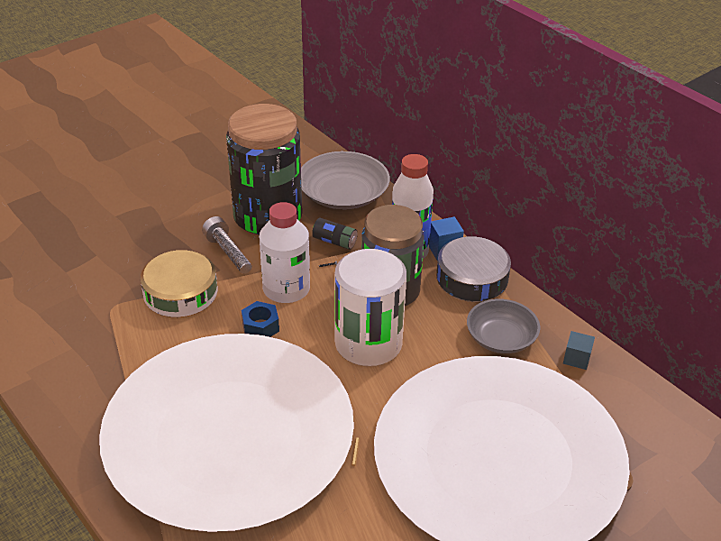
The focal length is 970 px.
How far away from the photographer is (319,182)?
1290mm

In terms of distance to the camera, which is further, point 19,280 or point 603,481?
point 19,280

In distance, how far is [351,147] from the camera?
1.94 metres

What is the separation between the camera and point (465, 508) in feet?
2.97

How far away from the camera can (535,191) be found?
1563 millimetres

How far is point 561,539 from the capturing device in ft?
2.86

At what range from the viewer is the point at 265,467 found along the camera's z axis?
0.94 metres

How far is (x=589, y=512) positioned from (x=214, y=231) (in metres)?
0.55

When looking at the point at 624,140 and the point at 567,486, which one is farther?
the point at 624,140

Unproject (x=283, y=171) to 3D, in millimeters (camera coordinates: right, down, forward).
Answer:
(-92, -117, 1153)

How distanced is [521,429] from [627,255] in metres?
0.57

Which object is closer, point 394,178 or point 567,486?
point 567,486

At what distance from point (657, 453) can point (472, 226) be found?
81.7cm

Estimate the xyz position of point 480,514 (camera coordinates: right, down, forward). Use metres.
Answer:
(0.112, 0.226, 0.901)

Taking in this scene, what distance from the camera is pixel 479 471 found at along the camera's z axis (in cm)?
93.9

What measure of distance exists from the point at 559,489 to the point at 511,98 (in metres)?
0.76

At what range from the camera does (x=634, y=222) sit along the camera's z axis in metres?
1.42

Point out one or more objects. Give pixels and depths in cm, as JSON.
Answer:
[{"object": "bolt", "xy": [221, 236], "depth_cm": 117.2}, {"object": "can", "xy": [369, 307], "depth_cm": 98.2}, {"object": "battery", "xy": [334, 233], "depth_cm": 118.0}, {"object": "block", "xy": [579, 350], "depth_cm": 103.7}]
